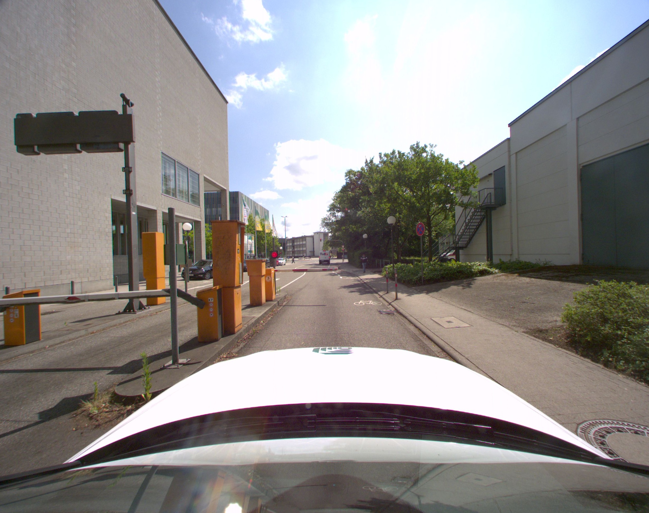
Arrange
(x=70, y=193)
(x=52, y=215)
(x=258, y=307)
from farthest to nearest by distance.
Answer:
1. (x=70, y=193)
2. (x=52, y=215)
3. (x=258, y=307)

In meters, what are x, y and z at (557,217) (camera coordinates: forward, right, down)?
(11.40, 10.71, -1.73)

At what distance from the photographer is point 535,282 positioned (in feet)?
26.1

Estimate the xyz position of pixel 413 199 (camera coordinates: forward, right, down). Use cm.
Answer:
(1649, 574, -375)

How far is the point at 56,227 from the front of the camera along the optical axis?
10.3m

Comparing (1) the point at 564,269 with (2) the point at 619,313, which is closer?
(2) the point at 619,313

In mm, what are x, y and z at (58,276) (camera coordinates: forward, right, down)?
(10332, -11491, 881)

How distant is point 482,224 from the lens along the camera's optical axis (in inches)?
660

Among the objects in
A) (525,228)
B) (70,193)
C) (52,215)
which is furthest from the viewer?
(525,228)

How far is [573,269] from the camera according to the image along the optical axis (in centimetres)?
914

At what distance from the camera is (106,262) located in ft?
41.0

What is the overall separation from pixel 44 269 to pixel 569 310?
1644cm

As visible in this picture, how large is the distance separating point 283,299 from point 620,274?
1054 cm

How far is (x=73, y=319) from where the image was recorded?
6618 mm

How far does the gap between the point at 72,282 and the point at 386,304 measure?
11566mm

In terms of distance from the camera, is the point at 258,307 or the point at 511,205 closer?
the point at 258,307

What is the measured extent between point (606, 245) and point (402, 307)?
9268 millimetres

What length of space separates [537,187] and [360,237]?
69.9ft

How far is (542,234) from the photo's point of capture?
12268 mm

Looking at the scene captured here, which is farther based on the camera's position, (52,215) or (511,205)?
(511,205)

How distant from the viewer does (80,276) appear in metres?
11.2

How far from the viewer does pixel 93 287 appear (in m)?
11.8

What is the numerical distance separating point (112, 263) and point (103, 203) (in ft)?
10.1
